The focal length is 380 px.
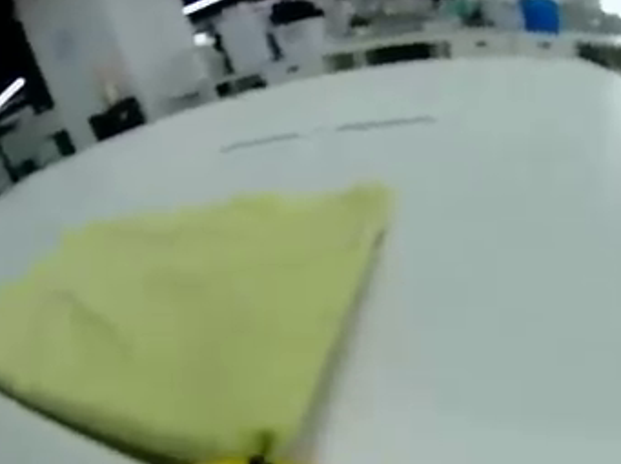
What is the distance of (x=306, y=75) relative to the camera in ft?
7.435

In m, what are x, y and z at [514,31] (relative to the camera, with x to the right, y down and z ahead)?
(1.216, -1.181, 1.780)

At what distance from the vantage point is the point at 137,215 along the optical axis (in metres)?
0.364

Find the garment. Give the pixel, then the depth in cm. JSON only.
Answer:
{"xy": [190, 313], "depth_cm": 19.5}

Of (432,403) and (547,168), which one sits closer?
(432,403)

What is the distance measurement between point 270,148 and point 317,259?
286mm

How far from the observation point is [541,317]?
13.7 centimetres

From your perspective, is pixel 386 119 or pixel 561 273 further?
pixel 386 119

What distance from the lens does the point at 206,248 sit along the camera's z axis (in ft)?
0.827

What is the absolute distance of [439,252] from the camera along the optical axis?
0.193 m

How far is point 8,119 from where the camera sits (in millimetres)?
4010

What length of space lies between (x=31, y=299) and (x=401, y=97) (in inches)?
21.48

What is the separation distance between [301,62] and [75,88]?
73.82 inches

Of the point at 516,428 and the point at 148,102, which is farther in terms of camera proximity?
the point at 148,102

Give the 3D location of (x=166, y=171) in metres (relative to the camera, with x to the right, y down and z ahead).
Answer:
(-0.202, -0.090, 0.516)

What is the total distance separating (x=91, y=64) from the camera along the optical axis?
2.452 metres

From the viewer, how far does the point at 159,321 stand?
19.5 centimetres

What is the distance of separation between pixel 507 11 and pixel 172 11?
105.21 inches
